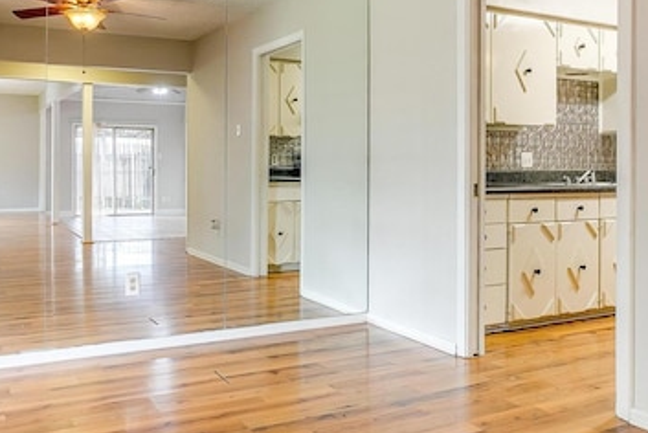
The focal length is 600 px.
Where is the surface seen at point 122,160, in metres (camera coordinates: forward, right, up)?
(4.12, -1.43, 0.40)

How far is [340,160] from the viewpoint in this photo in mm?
4175

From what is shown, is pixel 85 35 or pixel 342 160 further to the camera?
pixel 342 160

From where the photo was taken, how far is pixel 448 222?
3.47 metres

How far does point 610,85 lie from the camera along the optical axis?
16.4ft

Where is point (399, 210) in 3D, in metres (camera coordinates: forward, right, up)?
(3.82, 0.45, 0.04)

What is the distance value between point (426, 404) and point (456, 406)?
0.40ft

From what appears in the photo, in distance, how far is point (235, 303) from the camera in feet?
13.2

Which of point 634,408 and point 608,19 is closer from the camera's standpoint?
point 634,408

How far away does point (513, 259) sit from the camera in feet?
12.8

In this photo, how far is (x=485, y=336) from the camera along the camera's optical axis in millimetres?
3778

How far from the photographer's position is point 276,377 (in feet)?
9.79

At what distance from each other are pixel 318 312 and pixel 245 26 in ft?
6.64

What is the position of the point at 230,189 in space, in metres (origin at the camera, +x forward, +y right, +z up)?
(4.33, -0.69, 0.19)

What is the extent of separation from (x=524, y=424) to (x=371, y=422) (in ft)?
1.97

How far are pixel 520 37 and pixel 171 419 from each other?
335 cm

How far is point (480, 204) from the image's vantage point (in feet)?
11.1

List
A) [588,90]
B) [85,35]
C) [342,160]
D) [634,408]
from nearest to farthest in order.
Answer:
[634,408]
[85,35]
[342,160]
[588,90]

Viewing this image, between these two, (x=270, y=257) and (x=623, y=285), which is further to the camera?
(x=270, y=257)

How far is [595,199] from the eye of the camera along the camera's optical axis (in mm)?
4239

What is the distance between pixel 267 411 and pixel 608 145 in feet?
12.8

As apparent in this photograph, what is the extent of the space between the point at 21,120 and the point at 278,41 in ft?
6.11

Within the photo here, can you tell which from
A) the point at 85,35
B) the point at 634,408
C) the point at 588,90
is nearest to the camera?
the point at 634,408
